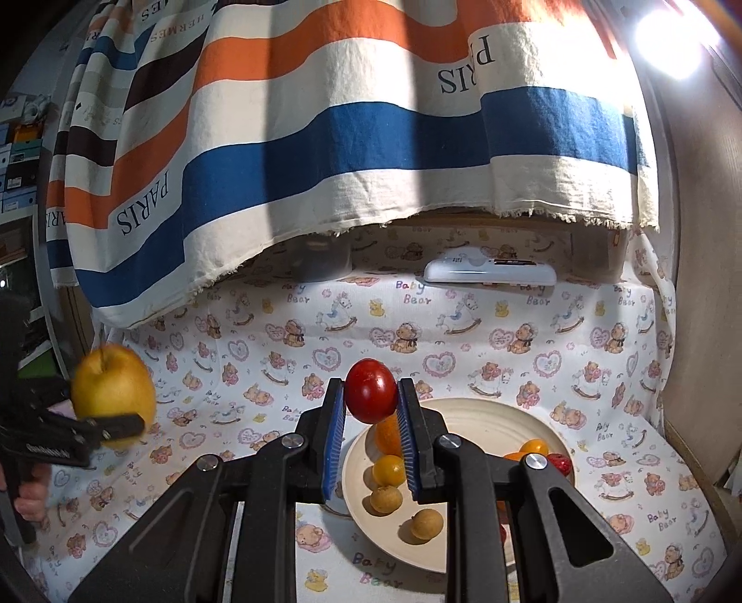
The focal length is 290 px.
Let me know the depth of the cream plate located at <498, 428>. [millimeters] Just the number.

254

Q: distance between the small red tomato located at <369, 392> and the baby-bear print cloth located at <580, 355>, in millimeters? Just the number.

291

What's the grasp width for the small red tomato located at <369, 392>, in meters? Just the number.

0.02

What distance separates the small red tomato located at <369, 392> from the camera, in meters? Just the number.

0.11

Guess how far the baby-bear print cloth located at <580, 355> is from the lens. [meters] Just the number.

0.26

